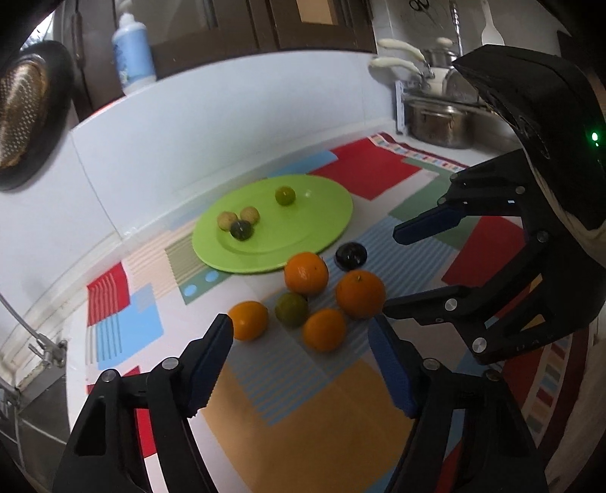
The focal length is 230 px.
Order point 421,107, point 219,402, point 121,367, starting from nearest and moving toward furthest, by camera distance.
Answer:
point 219,402 < point 121,367 < point 421,107

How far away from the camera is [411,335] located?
6.60 inches

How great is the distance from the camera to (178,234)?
32.8 centimetres

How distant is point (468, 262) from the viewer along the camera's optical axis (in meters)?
0.207

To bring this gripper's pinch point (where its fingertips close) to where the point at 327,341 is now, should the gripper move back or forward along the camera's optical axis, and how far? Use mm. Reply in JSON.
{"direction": "forward", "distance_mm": 28}

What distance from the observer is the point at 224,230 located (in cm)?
31.1

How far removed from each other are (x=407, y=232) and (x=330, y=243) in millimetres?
96

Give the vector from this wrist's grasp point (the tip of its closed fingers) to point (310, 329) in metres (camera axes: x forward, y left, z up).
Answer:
(0.033, -0.007, -0.017)

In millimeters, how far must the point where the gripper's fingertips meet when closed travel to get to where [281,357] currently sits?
66

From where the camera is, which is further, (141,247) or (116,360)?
(141,247)

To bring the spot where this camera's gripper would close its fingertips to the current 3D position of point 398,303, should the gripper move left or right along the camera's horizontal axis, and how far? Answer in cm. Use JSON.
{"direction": "right", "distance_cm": 5.6}

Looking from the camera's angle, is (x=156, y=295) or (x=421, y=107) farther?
(x=421, y=107)

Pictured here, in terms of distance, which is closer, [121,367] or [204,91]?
[121,367]

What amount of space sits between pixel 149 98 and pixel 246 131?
0.601ft

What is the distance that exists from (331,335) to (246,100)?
380mm

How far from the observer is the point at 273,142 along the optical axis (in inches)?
15.67

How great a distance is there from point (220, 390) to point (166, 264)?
0.209 metres

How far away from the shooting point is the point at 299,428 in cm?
13.1

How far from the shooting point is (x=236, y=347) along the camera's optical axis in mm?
188

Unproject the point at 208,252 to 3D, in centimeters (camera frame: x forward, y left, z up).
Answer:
(26.6, 11.2, 0.6)

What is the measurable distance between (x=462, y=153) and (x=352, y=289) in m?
0.544

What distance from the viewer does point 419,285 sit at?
0.201 meters

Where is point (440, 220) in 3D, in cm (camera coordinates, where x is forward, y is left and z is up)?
(13.9, -9.7, 2.6)

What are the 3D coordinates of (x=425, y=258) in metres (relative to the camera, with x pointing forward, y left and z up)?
(0.225, -0.135, -0.001)

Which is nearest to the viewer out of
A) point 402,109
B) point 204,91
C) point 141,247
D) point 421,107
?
point 204,91

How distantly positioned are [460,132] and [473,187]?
0.492 meters

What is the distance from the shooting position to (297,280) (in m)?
0.196
